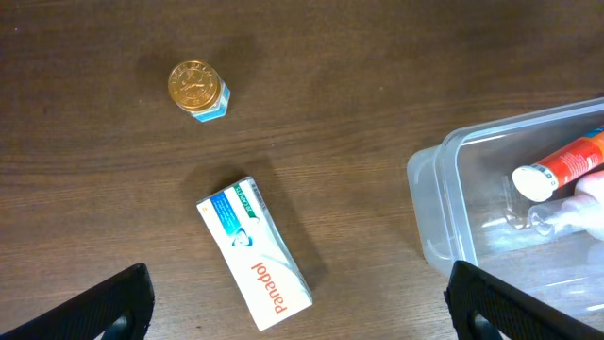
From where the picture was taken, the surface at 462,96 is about 0.296 meters away.
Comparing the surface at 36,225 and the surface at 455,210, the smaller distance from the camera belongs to the surface at 455,210.
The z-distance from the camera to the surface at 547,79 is 0.300 meters.
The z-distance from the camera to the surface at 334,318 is 0.286 meters.
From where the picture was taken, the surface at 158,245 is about 0.282 meters away.
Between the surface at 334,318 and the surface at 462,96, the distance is 0.245 meters.
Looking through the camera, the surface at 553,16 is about 0.302 meters away.
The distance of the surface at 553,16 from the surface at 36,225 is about 0.536 meters.
